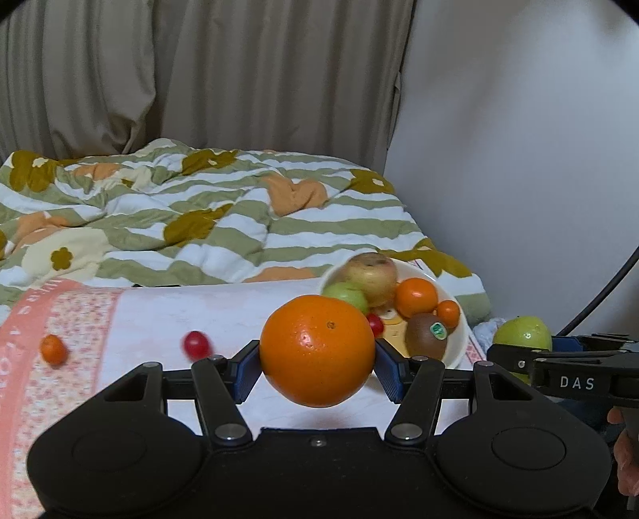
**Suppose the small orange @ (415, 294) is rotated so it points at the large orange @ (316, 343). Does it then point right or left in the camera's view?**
left

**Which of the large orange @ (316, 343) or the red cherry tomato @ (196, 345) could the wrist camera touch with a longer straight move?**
the red cherry tomato

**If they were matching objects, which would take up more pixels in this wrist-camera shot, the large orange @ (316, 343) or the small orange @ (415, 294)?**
the large orange

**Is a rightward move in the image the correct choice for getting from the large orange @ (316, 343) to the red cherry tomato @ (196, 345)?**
no

